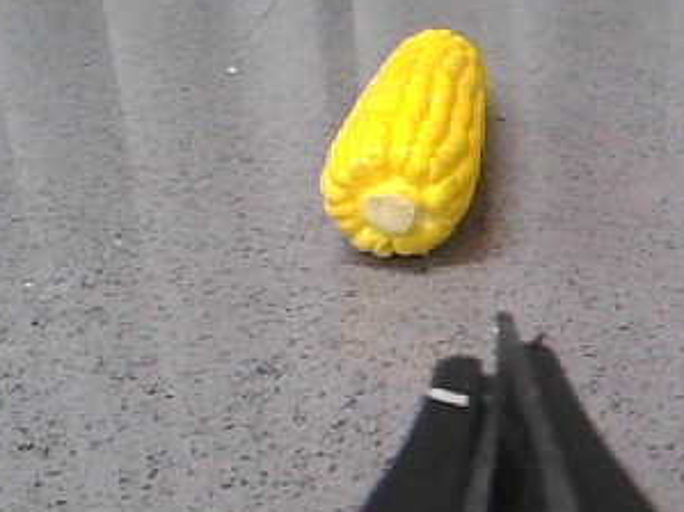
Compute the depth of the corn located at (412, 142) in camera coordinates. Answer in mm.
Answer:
Approximately 367 millimetres.
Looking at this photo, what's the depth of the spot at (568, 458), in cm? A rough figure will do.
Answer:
Approximately 9 centimetres.
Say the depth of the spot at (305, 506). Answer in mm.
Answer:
Approximately 278 millimetres.
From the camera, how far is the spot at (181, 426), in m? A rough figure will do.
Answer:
Approximately 0.31 metres.
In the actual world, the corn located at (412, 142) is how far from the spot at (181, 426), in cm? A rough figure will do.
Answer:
Approximately 12 centimetres.
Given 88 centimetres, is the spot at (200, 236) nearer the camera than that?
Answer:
Yes.
